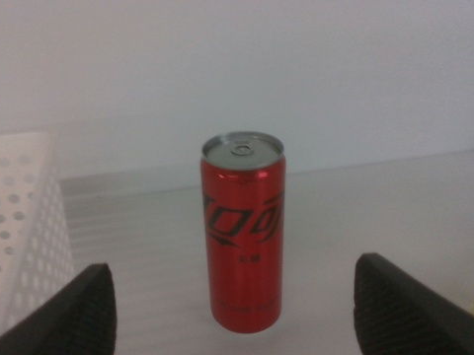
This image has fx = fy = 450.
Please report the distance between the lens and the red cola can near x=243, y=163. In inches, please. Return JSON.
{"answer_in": 11.0}
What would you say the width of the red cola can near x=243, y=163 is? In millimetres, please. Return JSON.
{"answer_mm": 54}
